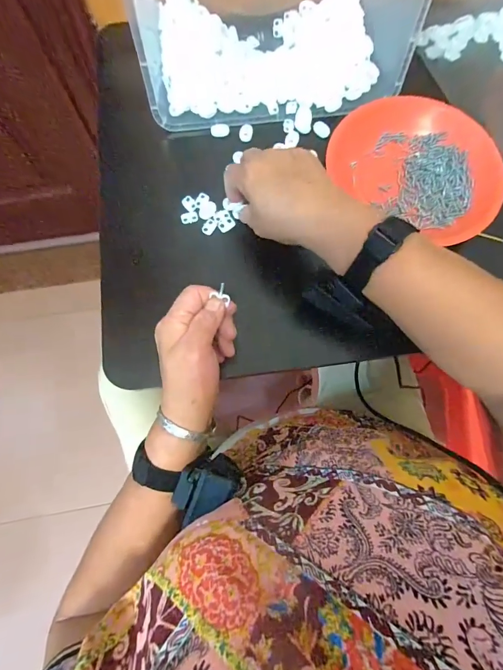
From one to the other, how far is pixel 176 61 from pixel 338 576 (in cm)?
53.1

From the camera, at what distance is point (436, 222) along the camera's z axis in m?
0.39

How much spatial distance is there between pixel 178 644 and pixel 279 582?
0.06 meters

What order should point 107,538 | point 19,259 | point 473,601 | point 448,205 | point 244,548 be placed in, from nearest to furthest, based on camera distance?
point 473,601 → point 244,548 → point 107,538 → point 448,205 → point 19,259

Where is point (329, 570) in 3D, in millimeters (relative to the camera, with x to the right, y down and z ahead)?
(44, 133, 196)

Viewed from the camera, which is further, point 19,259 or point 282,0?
point 19,259

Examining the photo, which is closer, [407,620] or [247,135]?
[407,620]

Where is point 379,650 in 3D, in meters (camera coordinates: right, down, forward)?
(0.057, 0.141, 0.155)

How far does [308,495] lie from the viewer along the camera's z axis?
0.25 meters

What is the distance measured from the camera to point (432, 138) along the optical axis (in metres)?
0.42

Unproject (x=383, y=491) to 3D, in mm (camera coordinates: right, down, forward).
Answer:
(85, 101, 225)

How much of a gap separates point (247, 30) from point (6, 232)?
4.357 ft

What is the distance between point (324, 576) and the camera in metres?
0.19

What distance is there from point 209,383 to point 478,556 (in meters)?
0.20

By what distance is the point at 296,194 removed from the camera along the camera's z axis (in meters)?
0.30

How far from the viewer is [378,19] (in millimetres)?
429

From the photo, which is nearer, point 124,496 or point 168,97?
point 124,496

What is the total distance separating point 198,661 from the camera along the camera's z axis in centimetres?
17.9

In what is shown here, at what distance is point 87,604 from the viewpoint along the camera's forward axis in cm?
29.0

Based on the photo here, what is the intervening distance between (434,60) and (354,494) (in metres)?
0.55

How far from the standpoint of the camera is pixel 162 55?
413mm

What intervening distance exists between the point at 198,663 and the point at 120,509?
159 mm

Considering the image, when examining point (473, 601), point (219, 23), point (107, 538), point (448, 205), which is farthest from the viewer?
point (219, 23)
